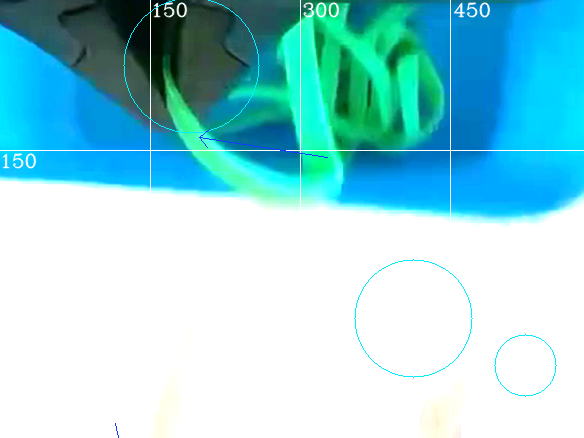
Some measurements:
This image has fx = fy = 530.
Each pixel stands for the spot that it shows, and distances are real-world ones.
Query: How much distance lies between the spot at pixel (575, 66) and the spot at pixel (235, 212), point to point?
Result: ~11.8 cm
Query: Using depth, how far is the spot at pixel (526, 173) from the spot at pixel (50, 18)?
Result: approx 13.5 cm
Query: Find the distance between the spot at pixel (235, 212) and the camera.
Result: I'd say 20.3 cm.
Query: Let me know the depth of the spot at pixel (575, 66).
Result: Around 13.9 cm.
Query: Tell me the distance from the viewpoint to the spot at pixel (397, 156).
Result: The camera is 18.7 cm from the spot at pixel (397, 156).
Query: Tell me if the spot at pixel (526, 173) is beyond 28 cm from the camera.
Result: no
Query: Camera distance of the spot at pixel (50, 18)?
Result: I'd say 5.6 cm.
